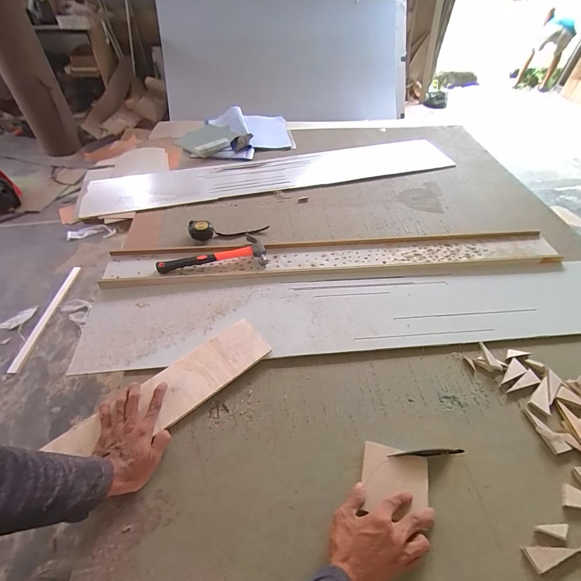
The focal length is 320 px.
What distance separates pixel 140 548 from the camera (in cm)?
44.9

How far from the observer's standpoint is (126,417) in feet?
1.750

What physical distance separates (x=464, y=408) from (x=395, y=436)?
14.6 cm

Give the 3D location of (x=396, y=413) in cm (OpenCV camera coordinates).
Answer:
(19.3, 22.5, 58.6)

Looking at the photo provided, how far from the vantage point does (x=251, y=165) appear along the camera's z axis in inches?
44.51

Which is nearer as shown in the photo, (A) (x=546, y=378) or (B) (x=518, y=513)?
(B) (x=518, y=513)

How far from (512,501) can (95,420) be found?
0.689 m

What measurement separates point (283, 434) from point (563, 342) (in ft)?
2.007

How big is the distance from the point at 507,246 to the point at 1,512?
3.490 feet

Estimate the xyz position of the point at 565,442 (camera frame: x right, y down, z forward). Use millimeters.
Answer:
(465, 258, 543)

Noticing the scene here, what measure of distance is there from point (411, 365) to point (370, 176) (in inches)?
27.58

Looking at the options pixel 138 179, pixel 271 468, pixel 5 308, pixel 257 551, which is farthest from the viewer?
pixel 5 308

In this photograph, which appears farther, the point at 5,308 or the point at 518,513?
the point at 5,308

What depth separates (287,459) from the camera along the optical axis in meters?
0.532

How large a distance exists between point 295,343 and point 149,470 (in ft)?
1.074

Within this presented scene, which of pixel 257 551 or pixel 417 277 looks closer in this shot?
pixel 257 551

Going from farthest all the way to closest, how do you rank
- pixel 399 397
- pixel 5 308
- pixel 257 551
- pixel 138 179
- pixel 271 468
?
pixel 5 308
pixel 138 179
pixel 399 397
pixel 271 468
pixel 257 551

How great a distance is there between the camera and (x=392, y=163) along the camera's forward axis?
1.136m

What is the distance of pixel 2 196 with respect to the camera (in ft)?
6.800

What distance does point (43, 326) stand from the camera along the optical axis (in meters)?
1.585

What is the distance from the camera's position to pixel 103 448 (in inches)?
19.72

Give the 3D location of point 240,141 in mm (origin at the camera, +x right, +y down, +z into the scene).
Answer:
(-184, -548, 1178)

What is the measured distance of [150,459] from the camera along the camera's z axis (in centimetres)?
49.7
